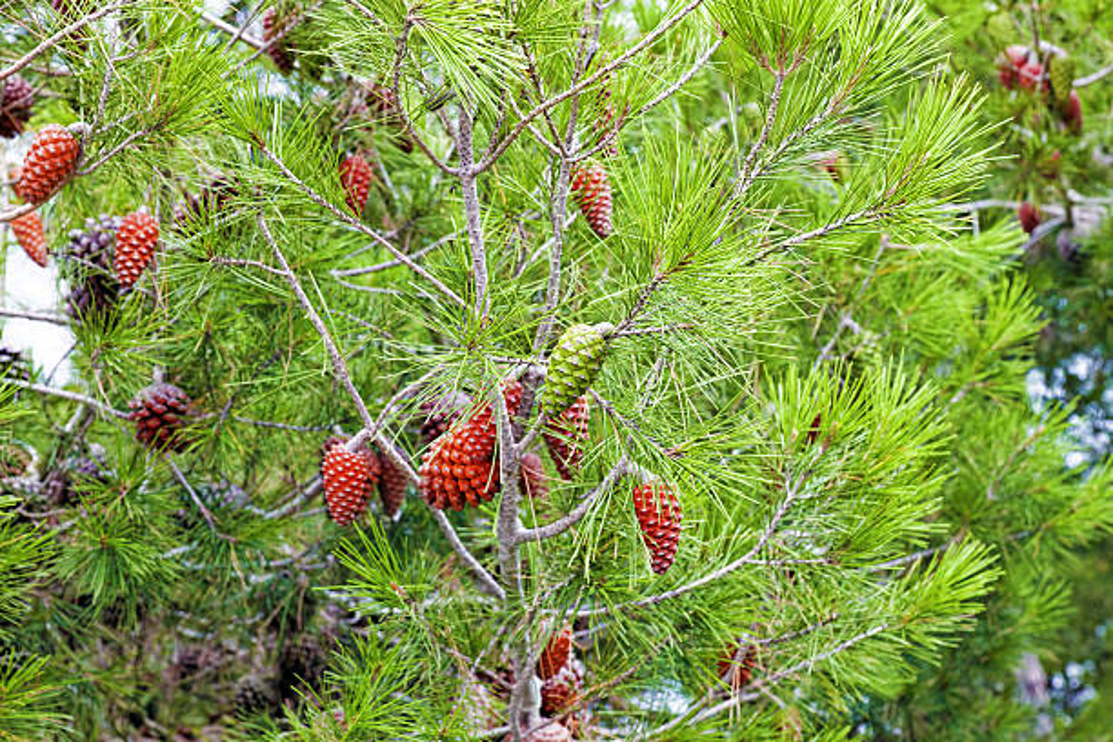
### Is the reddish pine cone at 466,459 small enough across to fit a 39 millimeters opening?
No.

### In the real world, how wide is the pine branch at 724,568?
~8 millimeters.

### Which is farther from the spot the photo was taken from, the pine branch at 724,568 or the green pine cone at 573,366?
The pine branch.

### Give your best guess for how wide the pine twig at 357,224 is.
~6 millimeters.

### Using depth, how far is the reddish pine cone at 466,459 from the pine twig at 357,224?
~224 millimeters.

